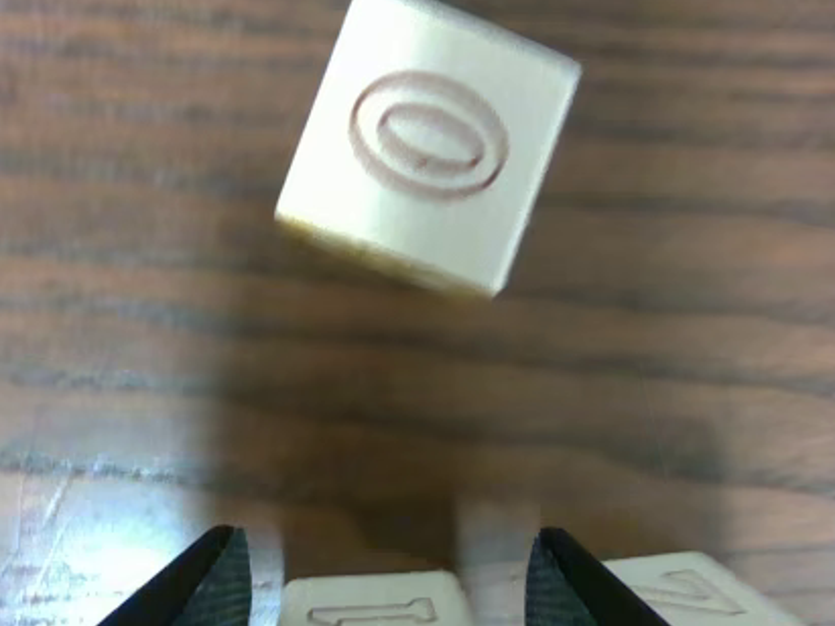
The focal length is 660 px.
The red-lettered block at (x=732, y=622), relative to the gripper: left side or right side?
right
